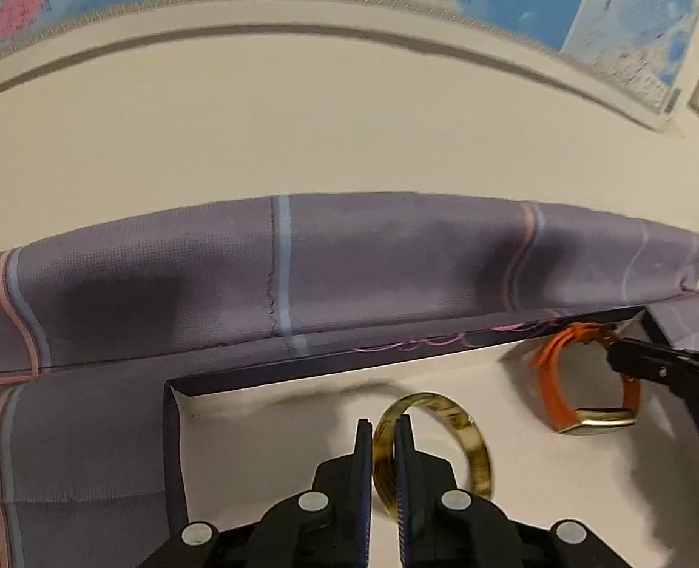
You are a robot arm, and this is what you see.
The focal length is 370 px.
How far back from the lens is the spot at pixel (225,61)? I'd say 14.2 centimeters.
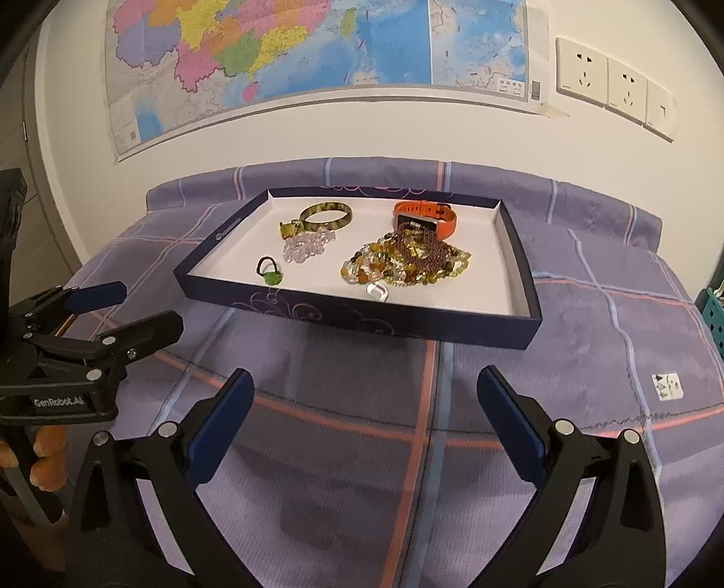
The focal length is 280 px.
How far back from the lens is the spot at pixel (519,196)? I'd say 33.0 centimeters.
